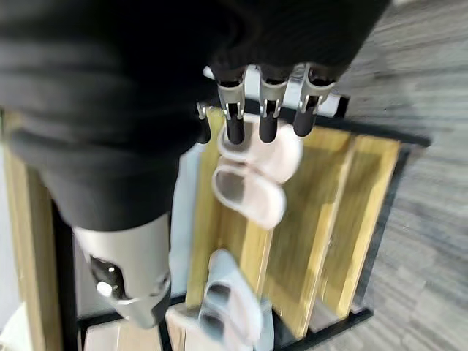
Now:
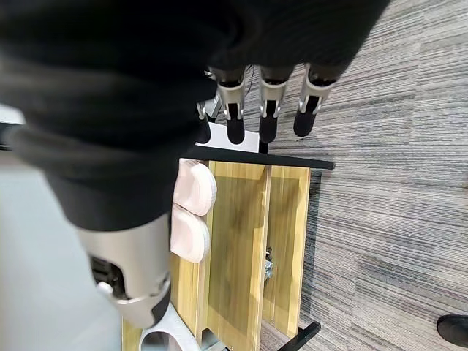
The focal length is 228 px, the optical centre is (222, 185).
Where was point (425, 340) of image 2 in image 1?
out of view
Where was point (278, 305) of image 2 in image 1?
[330, 283]
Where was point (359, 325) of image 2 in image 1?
[421, 322]
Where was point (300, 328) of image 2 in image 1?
[351, 311]
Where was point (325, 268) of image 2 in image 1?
[391, 257]
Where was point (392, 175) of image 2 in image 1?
out of view
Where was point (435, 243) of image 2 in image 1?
out of view
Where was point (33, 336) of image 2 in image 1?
hidden
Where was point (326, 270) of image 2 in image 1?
[392, 260]
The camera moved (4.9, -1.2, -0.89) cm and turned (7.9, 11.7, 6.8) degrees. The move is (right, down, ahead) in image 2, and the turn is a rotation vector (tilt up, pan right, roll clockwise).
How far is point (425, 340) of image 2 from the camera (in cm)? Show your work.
Same point in image 1: out of view, so can't triangulate
Depth ≈ 52.0 cm
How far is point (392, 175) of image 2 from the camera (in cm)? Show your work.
Same point in image 1: out of view, so can't triangulate
Depth ≈ 58.1 cm
